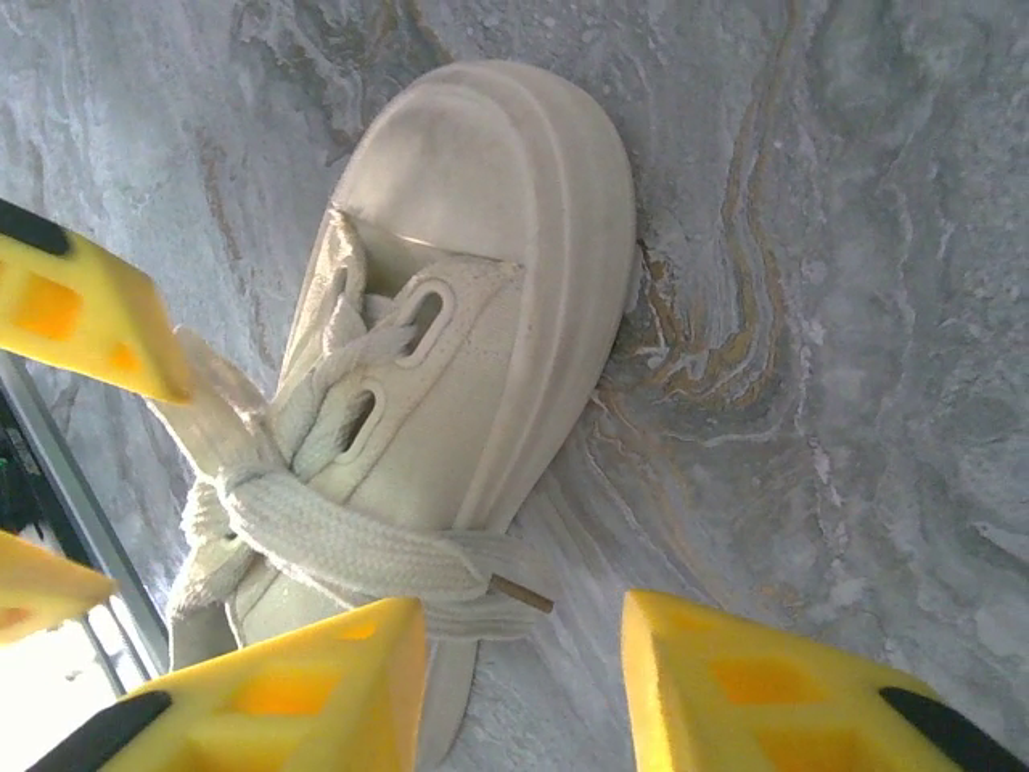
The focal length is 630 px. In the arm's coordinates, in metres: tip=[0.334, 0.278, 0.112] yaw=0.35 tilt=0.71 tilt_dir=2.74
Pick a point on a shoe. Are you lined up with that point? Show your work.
Shoe: at (462, 298)
Where the gripper would land if lowered straight down: (705, 515)
Error right in the picture ≈ -0.043 m
Error up in the picture ≈ 0.058 m
Picture right, in the arm's axes = (cos(yaw), sin(yaw)) = (cos(0.35), sin(0.35)) = (0.939, 0.343)
Picture up, in the arm's axes = (-sin(yaw), cos(yaw)) = (-0.343, 0.939)
Move = error right · picture right + error up · picture up = -0.043 · (0.939, 0.343) + 0.058 · (-0.343, 0.939) = (-0.060, 0.040) m
Target = tip + move = (0.334, 0.278) + (-0.060, 0.040) = (0.274, 0.318) m
Distance to move = √((-0.060)² + 0.040²) = 0.072 m
Lined up (within 0.02 m)? 0.072 ≥ 0.02, so no
